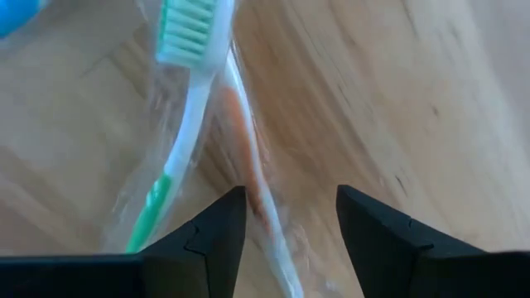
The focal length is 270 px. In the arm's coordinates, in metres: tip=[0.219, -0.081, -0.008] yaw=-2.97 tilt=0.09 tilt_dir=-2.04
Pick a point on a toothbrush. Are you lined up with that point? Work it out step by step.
Toothbrush: pixel (195, 20)
Going straight down, the gripper lands at: (296, 193)
Offset right in the image ≈ -0.034 m
Offset up in the image ≈ 0.063 m
Image right, in the arm's axes = (cos(yaw), sin(yaw)) = (cos(-2.97), sin(-2.97)) = (-0.985, -0.171)
Image up, in the arm's axes = (-sin(yaw), cos(yaw)) = (0.171, -0.985)
Move = offset right × image right + offset up × image up = -0.034 × (-0.985, -0.171) + 0.063 × (0.171, -0.985) = (0.044, -0.056) m
Target = tip + move = (0.219, -0.081) + (0.044, -0.056) = (0.263, -0.137) m
Length of the move = √(0.044² + (-0.056)²) = 0.071 m
Lined up (within 0.02 m)? 0.071 ≥ 0.02, so no
